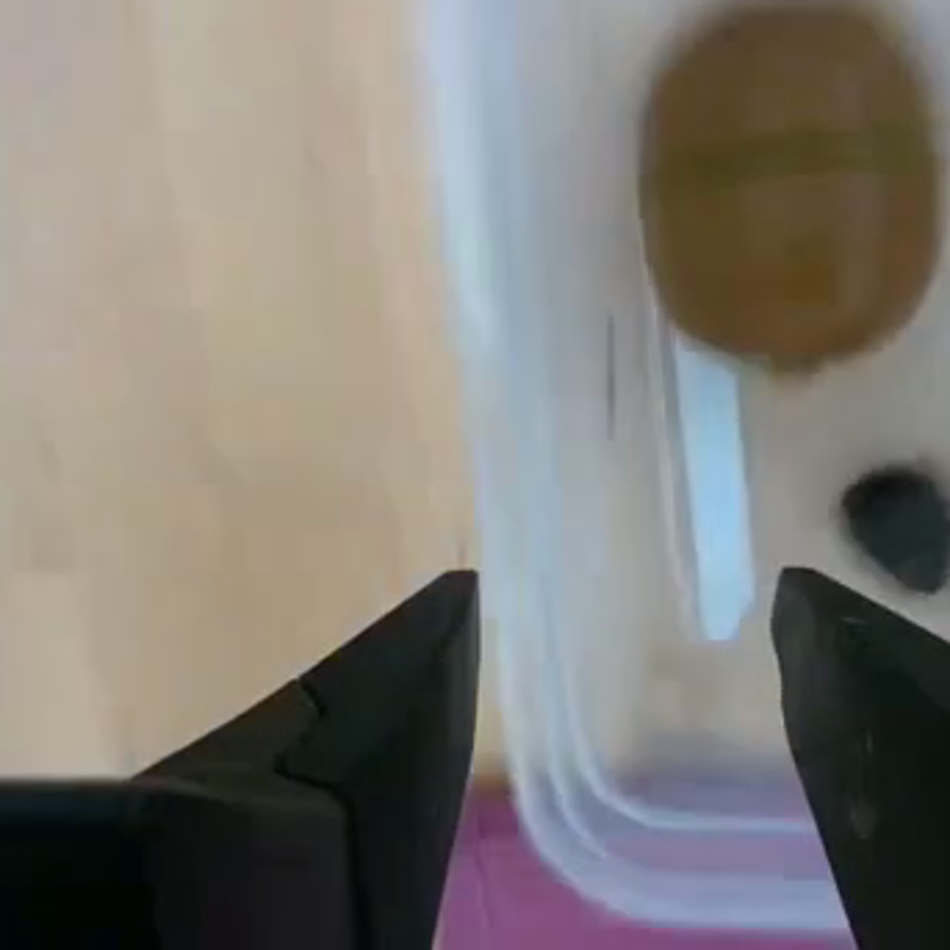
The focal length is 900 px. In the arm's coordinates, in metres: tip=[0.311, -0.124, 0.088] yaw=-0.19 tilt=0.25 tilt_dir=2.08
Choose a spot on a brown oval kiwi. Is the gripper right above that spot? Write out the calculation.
Brown oval kiwi: at (787, 178)
Going straight down, the gripper lands at: (642, 482)
Offset right in the image ~ 0.025 m
Offset up in the image ~ 0.058 m
Image right, in the arm's axes = (cos(yaw), sin(yaw)) = (cos(-0.19), sin(-0.19)) = (0.982, -0.189)
Image up, in the arm's axes = (-sin(yaw), cos(yaw)) = (0.189, 0.982)
Move = offset right * image right + offset up * image up = 0.025 * (0.982, -0.189) + 0.058 * (0.189, 0.982) = (0.036, 0.052) m
New position = tip + move = (0.311, -0.124) + (0.036, 0.052) = (0.347, -0.072) m
Length of the move = sqrt(0.036**2 + 0.052**2) = 0.063 m
Lined up (within 0.02 m)? 0.063 >= 0.02, so no
